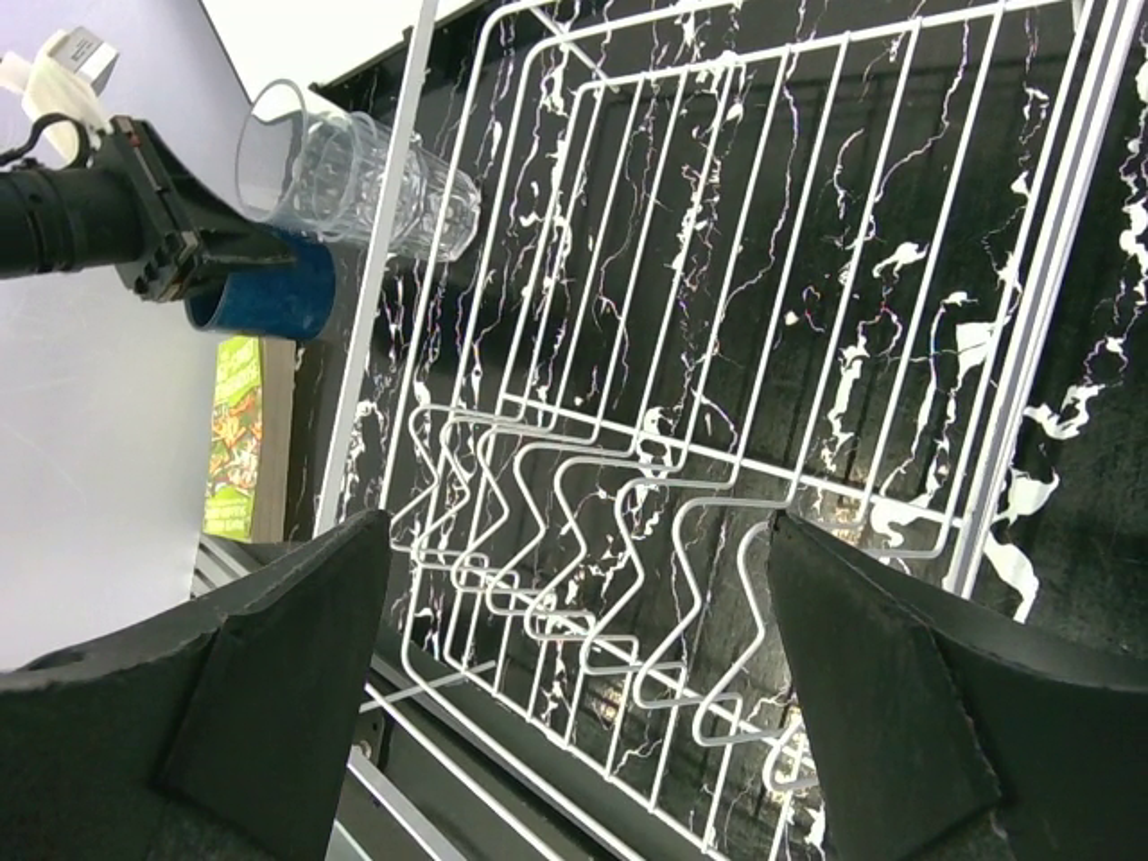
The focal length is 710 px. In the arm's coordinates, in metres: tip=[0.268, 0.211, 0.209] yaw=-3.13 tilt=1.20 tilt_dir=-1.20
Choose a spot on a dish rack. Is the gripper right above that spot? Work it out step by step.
Dish rack: at (592, 497)
Where the gripper would land: (894, 546)
Offset right in the image ≈ -0.164 m
Offset up in the image ≈ 0.033 m
Image right, in the arm's axes = (cos(yaw), sin(yaw)) = (cos(-3.13), sin(-3.13)) = (-1.000, -0.012)
Image up, in the arm's axes = (-sin(yaw), cos(yaw)) = (0.012, -1.000)
Move = offset right · image right + offset up · image up = -0.164 · (-1.000, -0.012) + 0.033 · (0.012, -1.000) = (0.164, -0.031) m
New position = tip + move = (0.268, 0.211) + (0.164, -0.031) = (0.432, 0.180) m
Distance to move = √(0.164² + (-0.031)²) = 0.167 m
Lined up (within 0.02 m)? 0.167 ≥ 0.02, so no
